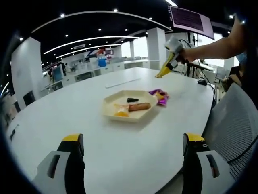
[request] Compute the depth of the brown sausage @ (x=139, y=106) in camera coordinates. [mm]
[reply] Looks like 314mm.
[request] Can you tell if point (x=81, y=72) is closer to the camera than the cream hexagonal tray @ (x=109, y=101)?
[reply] No.
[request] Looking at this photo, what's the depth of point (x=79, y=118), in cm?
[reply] It's roughly 29.5cm from the lens.
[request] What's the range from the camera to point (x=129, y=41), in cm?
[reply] Maybe 552.8cm.
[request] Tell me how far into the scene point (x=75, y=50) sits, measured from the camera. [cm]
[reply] Somewhere near 477.8cm.
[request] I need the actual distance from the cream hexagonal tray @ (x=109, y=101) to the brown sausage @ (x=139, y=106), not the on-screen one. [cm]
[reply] Straight line: 14.1cm.
